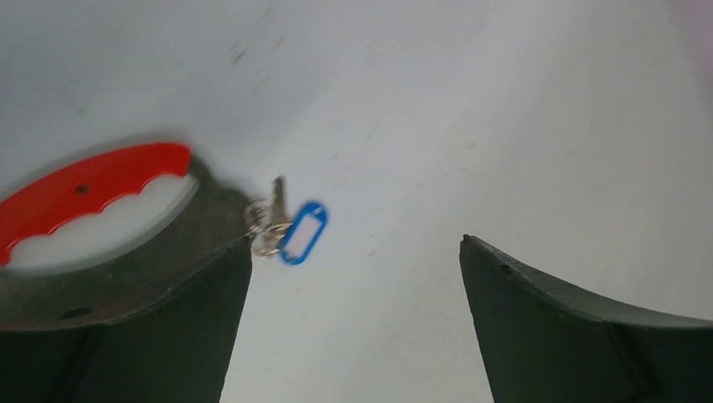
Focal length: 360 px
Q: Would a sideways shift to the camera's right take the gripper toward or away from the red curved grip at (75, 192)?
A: Away from.
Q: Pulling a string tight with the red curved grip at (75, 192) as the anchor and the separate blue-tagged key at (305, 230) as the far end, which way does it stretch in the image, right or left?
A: Right.
